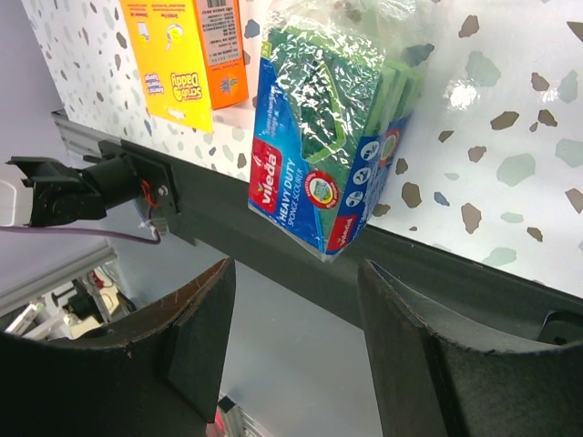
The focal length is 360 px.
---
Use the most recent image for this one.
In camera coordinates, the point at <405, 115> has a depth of 0.209m.
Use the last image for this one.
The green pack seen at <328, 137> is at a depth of 0.193m.
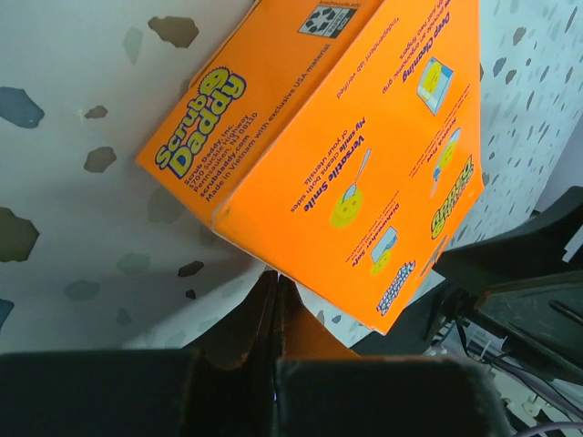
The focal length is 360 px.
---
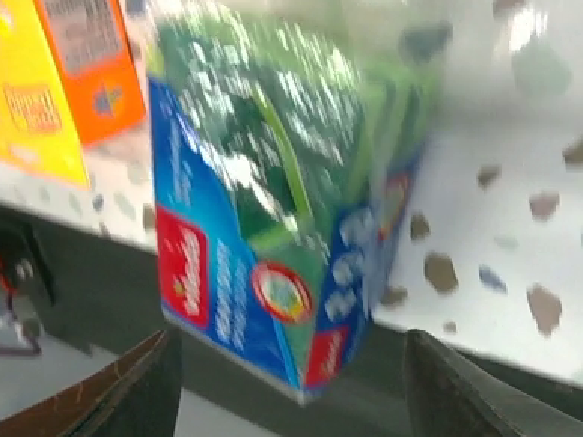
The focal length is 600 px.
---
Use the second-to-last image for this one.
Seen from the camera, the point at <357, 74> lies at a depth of 0.082m.
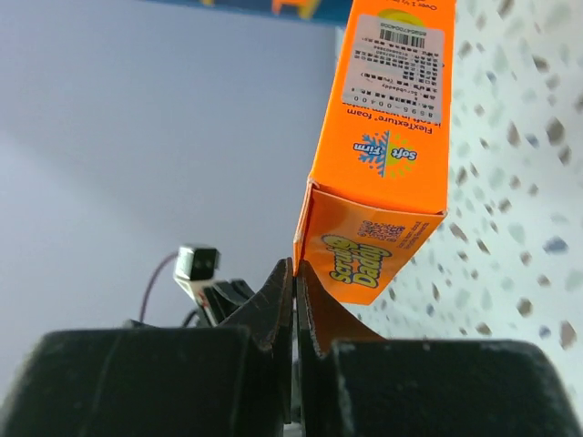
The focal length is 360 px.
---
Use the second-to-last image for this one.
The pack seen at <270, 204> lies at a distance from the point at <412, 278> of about 0.087m.
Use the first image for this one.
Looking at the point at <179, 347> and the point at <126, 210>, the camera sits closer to the point at <179, 347>.
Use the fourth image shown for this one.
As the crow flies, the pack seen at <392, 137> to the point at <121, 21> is 0.808m.
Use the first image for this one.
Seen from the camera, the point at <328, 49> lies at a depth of 0.173m.
